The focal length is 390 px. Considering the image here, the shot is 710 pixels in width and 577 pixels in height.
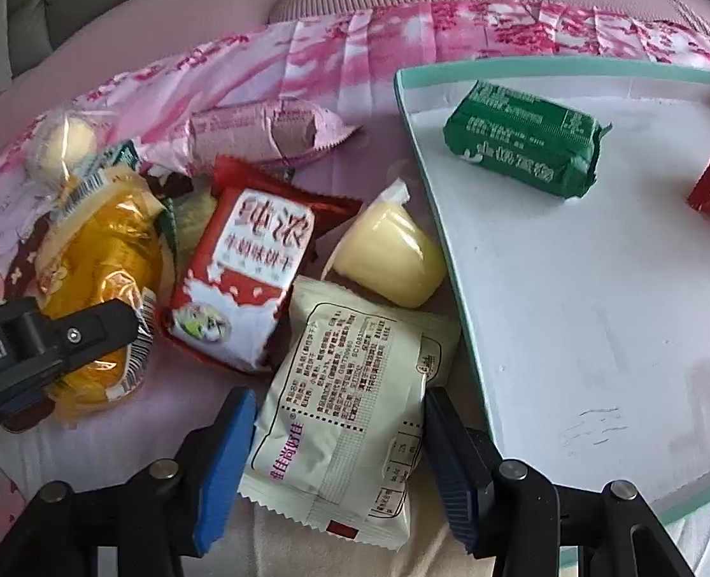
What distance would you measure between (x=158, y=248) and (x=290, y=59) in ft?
0.64

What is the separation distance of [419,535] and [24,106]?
844mm

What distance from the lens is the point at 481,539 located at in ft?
0.21

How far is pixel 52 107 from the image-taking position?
410 mm

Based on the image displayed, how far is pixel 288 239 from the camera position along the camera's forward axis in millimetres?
144

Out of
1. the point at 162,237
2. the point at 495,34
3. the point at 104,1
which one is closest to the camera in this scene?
the point at 162,237

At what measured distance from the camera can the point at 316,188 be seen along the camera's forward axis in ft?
0.64

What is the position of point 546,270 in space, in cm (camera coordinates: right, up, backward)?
(8.2, 0.8, -15.3)

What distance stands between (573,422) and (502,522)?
75 millimetres

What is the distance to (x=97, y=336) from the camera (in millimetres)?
108

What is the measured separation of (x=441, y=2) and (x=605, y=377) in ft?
1.12

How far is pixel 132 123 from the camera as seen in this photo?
0.903 feet

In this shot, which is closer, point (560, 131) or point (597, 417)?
point (597, 417)

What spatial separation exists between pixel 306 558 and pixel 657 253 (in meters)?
0.20

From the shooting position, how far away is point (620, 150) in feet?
0.58

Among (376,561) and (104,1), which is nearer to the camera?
(376,561)

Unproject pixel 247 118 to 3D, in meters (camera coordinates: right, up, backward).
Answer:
(-0.051, 0.082, -0.170)

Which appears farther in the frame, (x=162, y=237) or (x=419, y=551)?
(x=162, y=237)

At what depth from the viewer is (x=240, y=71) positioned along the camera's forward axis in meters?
0.28

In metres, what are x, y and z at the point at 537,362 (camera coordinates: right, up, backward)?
(0.070, -0.028, -0.136)

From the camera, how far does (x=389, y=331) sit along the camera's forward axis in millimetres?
127

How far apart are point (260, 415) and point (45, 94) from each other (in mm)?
715

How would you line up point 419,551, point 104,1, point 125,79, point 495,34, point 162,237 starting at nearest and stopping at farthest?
point 419,551 < point 162,237 < point 495,34 < point 125,79 < point 104,1
